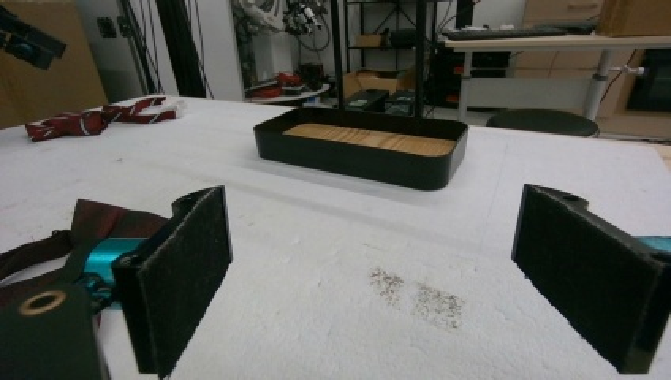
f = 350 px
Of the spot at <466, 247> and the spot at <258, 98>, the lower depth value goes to the spot at <466, 247>.
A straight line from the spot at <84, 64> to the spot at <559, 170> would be 2.048 metres long.
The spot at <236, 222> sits 0.248 metres from the camera.
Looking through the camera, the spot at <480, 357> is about 0.143 metres away.
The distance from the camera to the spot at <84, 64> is 1.657 metres.
